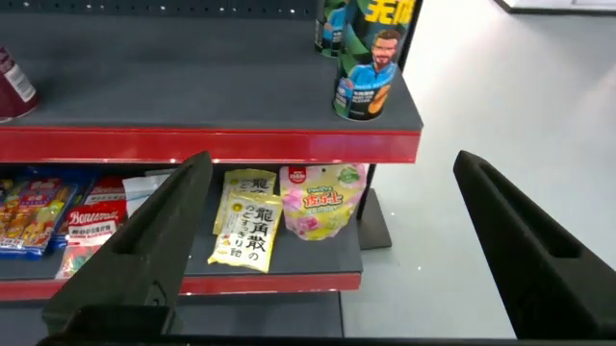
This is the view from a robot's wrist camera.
- which of the spot at (209, 33) and the spot at (450, 146) does the camera see from farther away
- The spot at (450, 146).
- Need depth of the spot at (256, 223) from the camera. In cm, please. Round it.
- ~77 cm.
- Can you tell how far the spot at (440, 187) is from the camera in cm? Round it.
- ~163 cm.
- If I'm looking through this camera, how far away is the spot at (169, 65) in cm? Round it.
- ~44 cm.
- Depth to the spot at (589, 189), please. In cm, please. Round it.
- ~169 cm.
- What's the camera depth reading for the spot at (200, 256) in cm? Round it.
- ~71 cm.
- distance the spot at (589, 189) and the spot at (209, 33)
In cm, please. Round it.
- ~210 cm.
